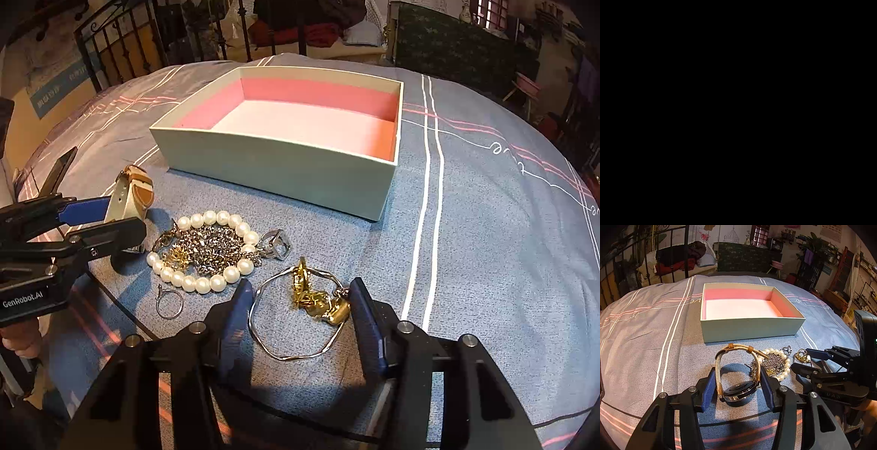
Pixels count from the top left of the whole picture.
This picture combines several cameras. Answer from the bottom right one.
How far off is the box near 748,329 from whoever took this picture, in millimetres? 172 millimetres
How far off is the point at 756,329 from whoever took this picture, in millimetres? 177 millimetres
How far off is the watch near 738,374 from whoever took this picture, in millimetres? 146 millimetres
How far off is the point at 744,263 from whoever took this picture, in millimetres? 2045 millimetres
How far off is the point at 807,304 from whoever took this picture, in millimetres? 358 millimetres
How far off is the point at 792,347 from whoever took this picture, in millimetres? 195 millimetres
